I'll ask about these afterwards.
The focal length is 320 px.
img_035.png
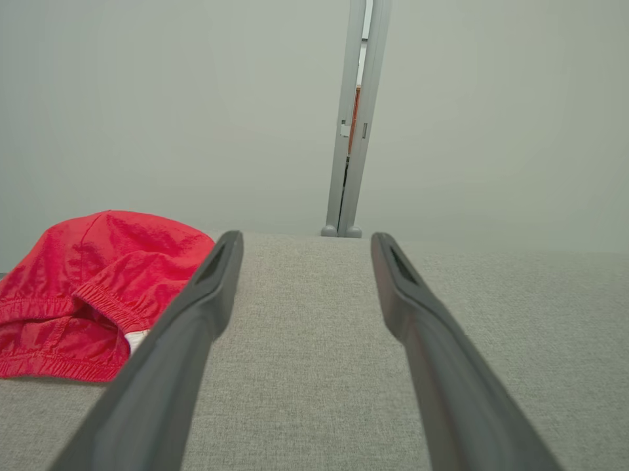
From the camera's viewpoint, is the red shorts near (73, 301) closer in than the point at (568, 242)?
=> Yes.
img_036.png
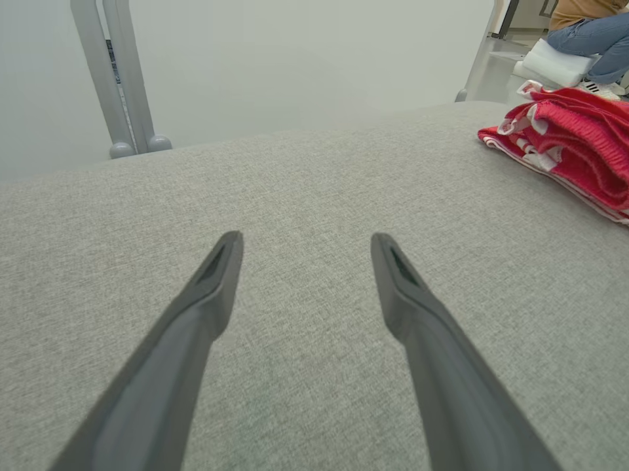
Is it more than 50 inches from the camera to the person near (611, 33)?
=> Yes.
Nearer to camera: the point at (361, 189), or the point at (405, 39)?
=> The point at (361, 189).
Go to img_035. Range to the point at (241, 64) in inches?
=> ~25 inches.
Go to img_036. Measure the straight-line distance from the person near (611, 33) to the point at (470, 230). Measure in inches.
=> ~111 inches.
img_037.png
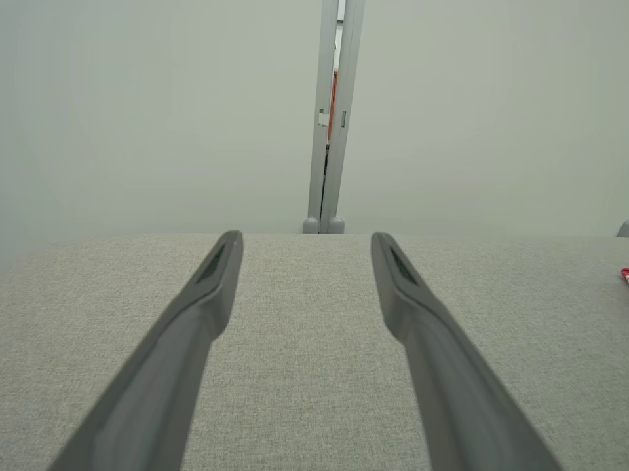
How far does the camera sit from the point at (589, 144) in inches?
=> ~33 inches.
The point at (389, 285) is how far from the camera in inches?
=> ~4 inches.
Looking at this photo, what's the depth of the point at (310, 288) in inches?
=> ~14 inches.
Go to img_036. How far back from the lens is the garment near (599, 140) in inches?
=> ~10 inches.
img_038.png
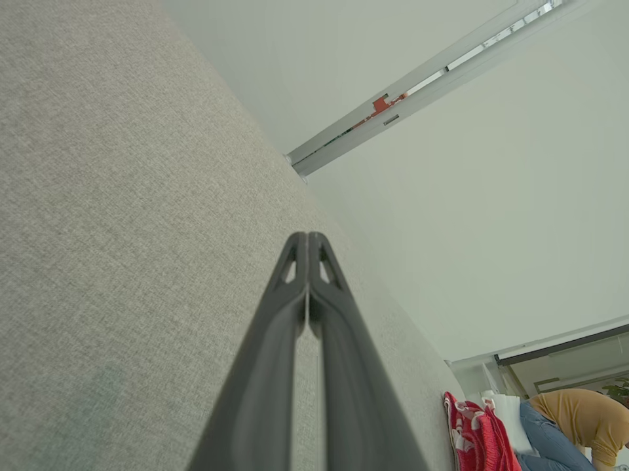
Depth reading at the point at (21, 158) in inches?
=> ~6 inches.
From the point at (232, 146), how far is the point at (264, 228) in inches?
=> ~4 inches.
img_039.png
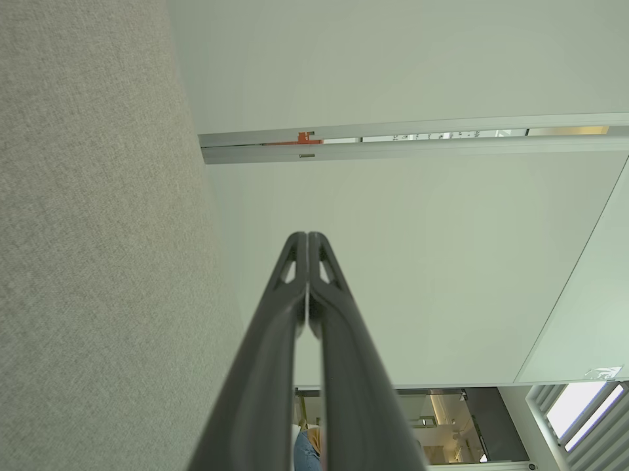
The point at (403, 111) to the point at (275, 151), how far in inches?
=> ~12 inches.
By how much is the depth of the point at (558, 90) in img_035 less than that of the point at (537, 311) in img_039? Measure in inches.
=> 11 inches.
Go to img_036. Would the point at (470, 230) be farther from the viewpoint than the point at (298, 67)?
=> No.
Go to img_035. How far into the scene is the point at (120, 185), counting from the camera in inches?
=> ~29 inches.
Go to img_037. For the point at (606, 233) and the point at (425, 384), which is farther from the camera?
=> The point at (606, 233).
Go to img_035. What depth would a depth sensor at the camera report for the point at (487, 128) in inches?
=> ~30 inches.
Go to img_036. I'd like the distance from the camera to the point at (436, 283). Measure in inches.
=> ~8 inches.
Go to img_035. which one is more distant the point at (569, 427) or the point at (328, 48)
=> The point at (328, 48).
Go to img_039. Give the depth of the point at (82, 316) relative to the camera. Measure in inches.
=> ~7 inches.
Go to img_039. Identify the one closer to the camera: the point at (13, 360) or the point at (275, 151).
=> The point at (13, 360).
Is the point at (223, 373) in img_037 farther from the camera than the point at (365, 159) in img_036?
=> No.
